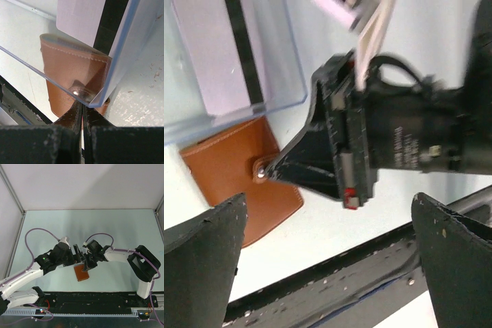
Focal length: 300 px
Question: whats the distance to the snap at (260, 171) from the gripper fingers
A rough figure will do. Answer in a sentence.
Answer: The fingertips are 13 cm from the snap at (260, 171).

